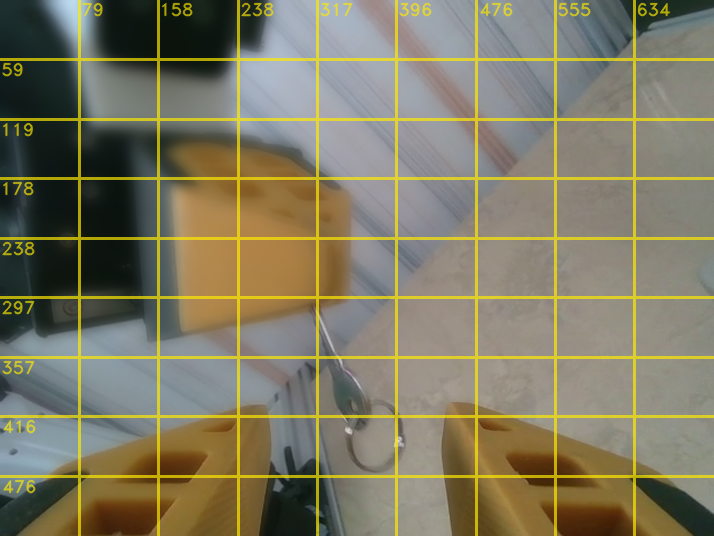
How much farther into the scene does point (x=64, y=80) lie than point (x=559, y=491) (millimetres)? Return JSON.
{"estimate_mm": 121}
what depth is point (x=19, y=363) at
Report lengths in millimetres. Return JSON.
{"estimate_mm": 653}
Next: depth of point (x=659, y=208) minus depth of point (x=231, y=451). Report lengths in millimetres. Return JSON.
{"estimate_mm": 338}
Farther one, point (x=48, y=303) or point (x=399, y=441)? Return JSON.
{"estimate": "point (x=399, y=441)"}
